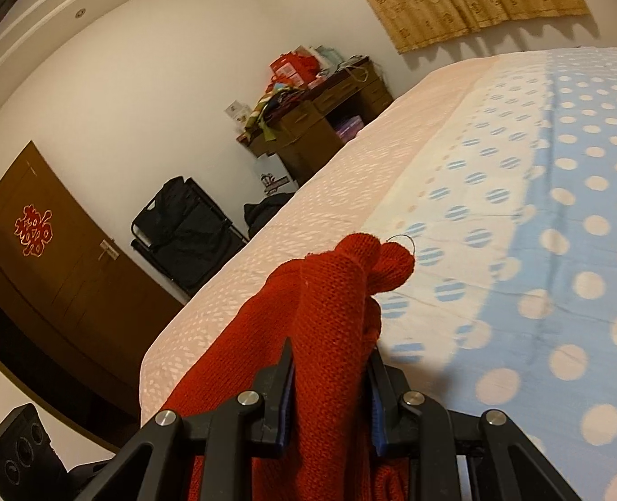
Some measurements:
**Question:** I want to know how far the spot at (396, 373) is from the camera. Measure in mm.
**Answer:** 85

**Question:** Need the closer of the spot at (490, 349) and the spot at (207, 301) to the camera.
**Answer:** spot at (490, 349)

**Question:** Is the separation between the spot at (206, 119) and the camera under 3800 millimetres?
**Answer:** yes

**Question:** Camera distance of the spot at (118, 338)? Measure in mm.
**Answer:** 1476

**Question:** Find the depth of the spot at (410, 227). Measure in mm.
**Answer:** 323

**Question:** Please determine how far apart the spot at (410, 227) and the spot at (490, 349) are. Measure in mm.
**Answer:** 190

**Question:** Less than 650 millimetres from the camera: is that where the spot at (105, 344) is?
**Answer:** no

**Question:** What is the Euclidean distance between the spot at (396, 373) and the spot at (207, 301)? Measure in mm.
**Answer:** 504

